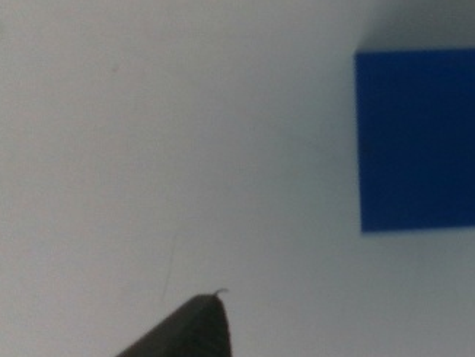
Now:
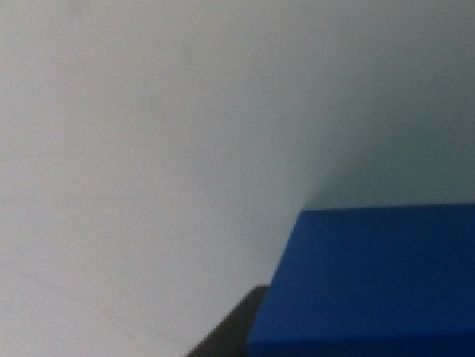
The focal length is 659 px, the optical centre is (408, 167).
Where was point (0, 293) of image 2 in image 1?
[154, 78]
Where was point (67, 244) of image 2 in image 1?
[199, 48]
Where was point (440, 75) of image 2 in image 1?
out of view
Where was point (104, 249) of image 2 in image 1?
[221, 53]
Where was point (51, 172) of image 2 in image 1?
[195, 1]
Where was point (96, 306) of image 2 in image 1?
[212, 90]
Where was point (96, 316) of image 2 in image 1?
[211, 98]
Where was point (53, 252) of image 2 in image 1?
[190, 53]
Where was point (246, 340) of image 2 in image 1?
on the gripper
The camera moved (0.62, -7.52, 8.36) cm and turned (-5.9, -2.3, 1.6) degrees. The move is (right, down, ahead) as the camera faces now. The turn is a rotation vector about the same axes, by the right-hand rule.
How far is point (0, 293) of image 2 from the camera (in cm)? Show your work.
Match in image 1: (154, 78)
Lens distortion: small
Corrected for the turn = (154, 78) rotated by (5.9, 2.3, -1.6) degrees = (176, 16)
Parallax in y = 16 - 293 = -277 px
Pixels from centre = 16 - 167 = -151 px
Depth = (focal length × move down - pixels from centre × move ahead) / parallax = (659 × (-7.52) - (-151) × 8.36) / (-277) = (-4955.68 - (-1262.36)) / (-277) = -3693.32 / (-277) = 13.3 cm
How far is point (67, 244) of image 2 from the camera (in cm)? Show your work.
Match in image 1: (199, 48)
Lens distortion: small
Corrected for the turn = (199, 48) rotated by (5.9, 2.3, -1.6) degrees = (219, -16)
Parallax in y = -16 - 244 = -260 px
Pixels from centre = -16 - 167 = -183 px
Depth = (focal length × move down - pixels from centre × move ahead) / parallax = (659 × (-7.52) - (-183) × 8.36) / (-260) = (-4955.68 - (-1529.88)) / (-260) = -3425.8 / (-260) = 13.2 cm
